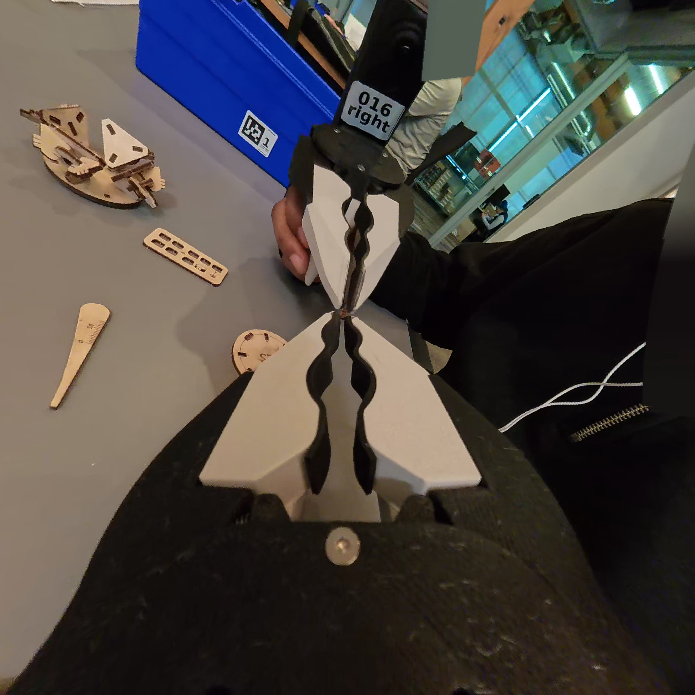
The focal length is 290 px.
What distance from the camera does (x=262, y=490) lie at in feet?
0.21

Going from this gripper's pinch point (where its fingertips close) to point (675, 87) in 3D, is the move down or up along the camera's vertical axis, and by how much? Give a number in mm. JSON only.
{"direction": "up", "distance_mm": 1835}

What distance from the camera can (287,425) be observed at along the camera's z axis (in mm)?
78

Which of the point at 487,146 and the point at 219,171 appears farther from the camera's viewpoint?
the point at 487,146

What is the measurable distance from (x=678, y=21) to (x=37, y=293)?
4315 millimetres

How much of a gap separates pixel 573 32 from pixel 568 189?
106.36 inches

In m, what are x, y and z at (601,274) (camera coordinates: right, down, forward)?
(0.222, -0.063, 0.254)

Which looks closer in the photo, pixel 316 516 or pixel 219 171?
pixel 316 516

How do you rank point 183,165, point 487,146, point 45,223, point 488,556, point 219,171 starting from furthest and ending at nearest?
point 487,146 > point 219,171 > point 183,165 > point 45,223 > point 488,556

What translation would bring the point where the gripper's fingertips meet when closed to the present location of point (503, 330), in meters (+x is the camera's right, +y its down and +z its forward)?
(0.158, -0.003, 0.143)

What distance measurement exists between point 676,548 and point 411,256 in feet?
1.04

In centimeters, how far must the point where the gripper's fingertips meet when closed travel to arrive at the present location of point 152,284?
13.2

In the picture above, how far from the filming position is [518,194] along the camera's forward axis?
3988 millimetres

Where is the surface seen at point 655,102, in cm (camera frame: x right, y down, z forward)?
(227.1, -180.9, 215.4)

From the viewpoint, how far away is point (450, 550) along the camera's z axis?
0.163 ft

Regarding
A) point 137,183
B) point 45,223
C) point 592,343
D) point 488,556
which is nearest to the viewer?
point 488,556

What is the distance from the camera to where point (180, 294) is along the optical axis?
0.20 meters

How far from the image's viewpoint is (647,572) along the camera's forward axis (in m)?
0.16

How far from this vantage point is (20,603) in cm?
9.3

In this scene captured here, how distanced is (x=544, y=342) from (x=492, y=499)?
0.827 feet

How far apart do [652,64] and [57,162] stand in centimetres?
456.6

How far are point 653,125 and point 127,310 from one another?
344.9 cm

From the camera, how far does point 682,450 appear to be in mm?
174

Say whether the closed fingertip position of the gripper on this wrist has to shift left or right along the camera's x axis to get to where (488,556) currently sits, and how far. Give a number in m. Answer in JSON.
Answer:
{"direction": "right", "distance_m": 0.024}

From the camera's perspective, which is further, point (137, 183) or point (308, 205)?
point (137, 183)

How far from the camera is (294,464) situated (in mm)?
68

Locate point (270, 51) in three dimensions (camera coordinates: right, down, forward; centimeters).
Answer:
(-11.7, -44.8, 44.1)
